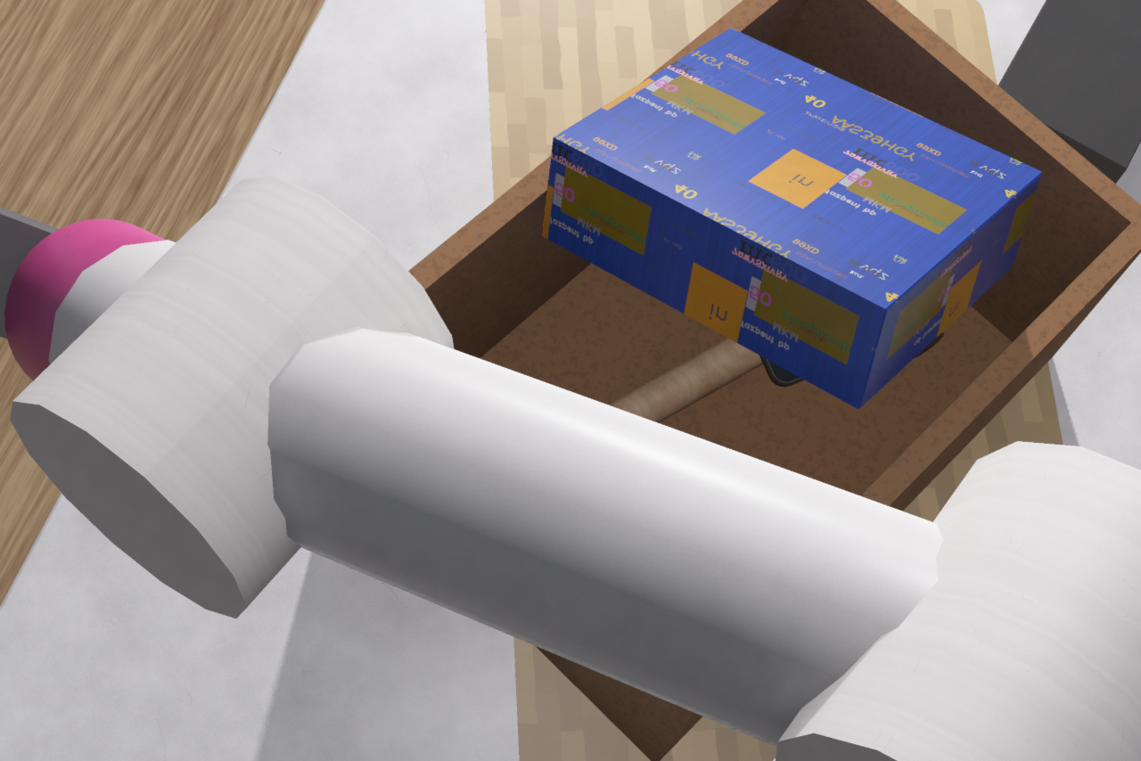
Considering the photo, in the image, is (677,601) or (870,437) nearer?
(677,601)

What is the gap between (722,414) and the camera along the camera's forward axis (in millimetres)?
1137

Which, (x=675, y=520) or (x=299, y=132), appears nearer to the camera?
(x=675, y=520)

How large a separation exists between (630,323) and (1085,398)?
295 mm

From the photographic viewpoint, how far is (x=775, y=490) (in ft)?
1.59

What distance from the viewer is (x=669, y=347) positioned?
115.2cm

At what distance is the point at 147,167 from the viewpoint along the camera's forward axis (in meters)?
2.11

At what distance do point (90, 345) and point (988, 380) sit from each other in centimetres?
57.4

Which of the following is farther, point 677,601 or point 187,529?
point 187,529

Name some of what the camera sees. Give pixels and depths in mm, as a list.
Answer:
- box (789,210): 920 mm

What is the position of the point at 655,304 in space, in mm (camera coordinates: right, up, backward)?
(53, 48, -1164)

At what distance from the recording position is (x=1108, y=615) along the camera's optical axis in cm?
44.0

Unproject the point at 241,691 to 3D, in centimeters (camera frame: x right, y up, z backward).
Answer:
(-18.3, -17.2, -102.7)

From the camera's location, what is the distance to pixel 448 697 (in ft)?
3.42

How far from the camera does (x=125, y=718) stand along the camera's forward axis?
3.321 feet

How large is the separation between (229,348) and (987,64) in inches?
34.57

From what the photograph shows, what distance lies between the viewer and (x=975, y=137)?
3.560 ft

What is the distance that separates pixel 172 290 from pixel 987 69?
2.852 feet
